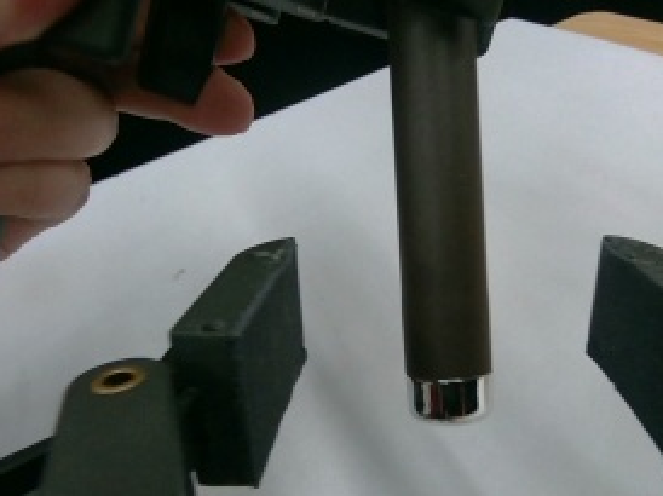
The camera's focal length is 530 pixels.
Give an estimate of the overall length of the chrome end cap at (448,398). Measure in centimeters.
Somewhere around 1.4 centimeters.

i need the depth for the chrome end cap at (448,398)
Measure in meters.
About 0.106 meters from the camera.

